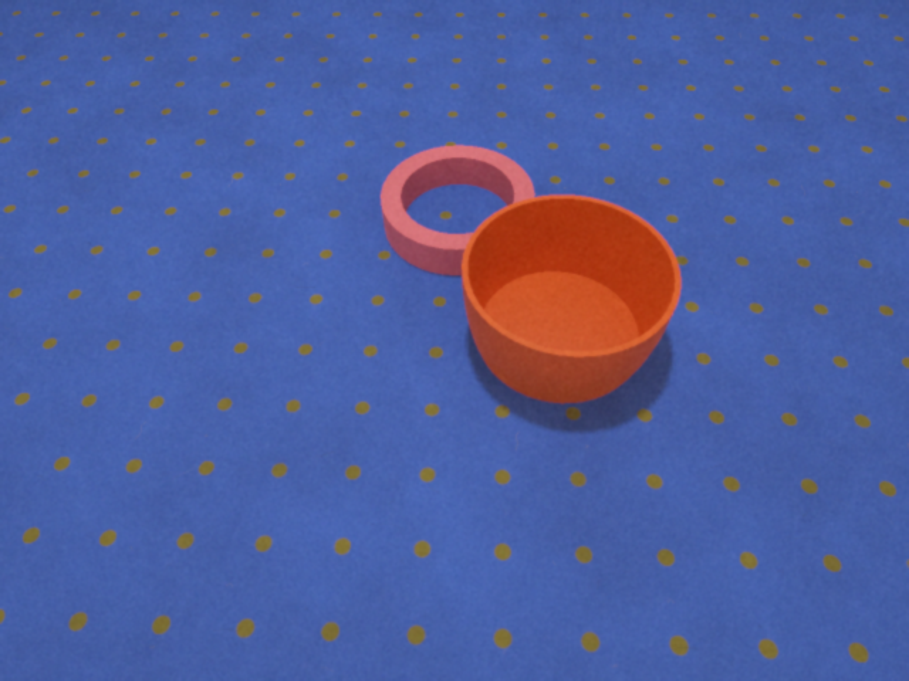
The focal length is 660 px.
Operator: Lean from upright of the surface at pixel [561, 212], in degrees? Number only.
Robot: 2
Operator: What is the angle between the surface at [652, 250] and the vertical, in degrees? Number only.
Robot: 2
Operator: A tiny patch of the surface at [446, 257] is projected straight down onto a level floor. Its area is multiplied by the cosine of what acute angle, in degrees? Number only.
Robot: 90
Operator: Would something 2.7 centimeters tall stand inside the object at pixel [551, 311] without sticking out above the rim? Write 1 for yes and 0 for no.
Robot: 1
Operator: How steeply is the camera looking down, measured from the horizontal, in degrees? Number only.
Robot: 54
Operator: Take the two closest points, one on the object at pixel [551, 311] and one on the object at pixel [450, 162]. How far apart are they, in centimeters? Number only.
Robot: 0.9
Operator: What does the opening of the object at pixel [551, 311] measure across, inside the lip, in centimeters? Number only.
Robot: 11.0
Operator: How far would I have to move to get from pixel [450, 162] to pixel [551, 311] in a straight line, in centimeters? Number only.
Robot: 13.8
